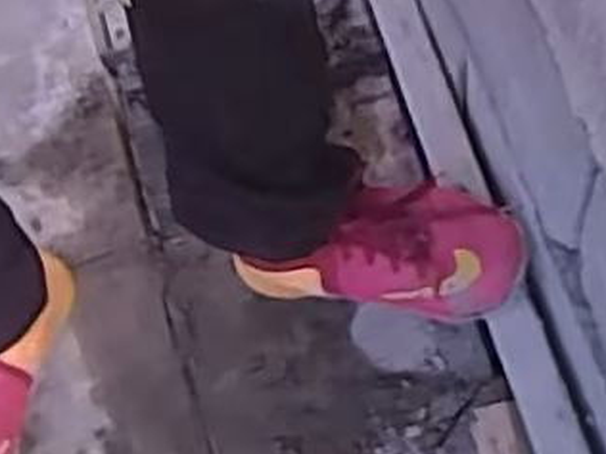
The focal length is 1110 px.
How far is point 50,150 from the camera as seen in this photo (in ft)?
3.777

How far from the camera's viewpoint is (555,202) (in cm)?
82.3

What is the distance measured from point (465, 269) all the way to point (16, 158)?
477mm

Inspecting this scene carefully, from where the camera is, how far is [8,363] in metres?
0.963

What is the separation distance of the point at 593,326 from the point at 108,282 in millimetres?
470

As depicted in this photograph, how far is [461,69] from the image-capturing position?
1.028 m

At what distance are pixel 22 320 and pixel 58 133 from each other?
0.910 feet

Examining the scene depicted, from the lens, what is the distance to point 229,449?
0.998 meters

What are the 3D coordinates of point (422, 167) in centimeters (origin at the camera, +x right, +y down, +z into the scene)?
(11.9, -5.9, 110.3)

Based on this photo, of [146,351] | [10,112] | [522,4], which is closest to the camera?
[522,4]

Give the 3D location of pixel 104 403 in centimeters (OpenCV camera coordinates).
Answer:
(-17.7, 16.0, 103.0)

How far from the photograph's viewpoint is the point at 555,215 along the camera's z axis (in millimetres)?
836

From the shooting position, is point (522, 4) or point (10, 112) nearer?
point (522, 4)

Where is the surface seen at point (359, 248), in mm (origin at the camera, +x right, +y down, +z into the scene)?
(48, 18, 951)

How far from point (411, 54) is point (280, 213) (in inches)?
10.73

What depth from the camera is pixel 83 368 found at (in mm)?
1045

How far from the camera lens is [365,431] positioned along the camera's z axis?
3.236ft

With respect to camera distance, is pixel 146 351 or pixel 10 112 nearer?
pixel 146 351

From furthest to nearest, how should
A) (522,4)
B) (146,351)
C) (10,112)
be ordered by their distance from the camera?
1. (10,112)
2. (146,351)
3. (522,4)

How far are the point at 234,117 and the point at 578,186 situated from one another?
0.244 m

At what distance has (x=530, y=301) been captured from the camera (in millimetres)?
953

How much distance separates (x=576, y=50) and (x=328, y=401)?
0.466m
